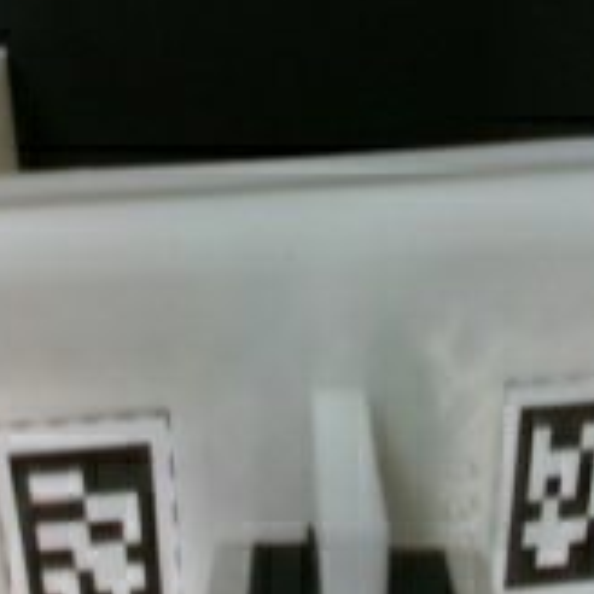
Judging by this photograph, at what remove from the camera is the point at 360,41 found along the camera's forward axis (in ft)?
0.440

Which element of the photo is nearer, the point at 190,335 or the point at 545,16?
the point at 190,335

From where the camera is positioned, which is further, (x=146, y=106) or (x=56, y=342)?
(x=146, y=106)

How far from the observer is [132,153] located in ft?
0.440

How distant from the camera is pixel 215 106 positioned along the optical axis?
0.437 feet

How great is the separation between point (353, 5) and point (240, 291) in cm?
5.3

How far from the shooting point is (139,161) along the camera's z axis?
0.135 m

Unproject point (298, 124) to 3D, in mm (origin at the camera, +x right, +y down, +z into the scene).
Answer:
(0, -23, 136)

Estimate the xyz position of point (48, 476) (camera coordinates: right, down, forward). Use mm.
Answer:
(-48, 19, 111)

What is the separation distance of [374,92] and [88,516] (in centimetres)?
8.2

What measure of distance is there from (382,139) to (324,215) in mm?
45

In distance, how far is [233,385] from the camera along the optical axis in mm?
108

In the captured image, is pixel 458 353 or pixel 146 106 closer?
pixel 458 353

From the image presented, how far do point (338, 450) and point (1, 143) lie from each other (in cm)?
8.4

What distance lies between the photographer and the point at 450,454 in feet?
0.371

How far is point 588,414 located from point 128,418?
89 mm

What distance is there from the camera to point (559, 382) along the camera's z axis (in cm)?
11.0

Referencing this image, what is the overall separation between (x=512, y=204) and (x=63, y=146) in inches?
3.82

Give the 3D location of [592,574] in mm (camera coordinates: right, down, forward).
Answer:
(63, 33, 122)

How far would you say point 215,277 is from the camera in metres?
0.102

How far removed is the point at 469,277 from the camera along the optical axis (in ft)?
0.339
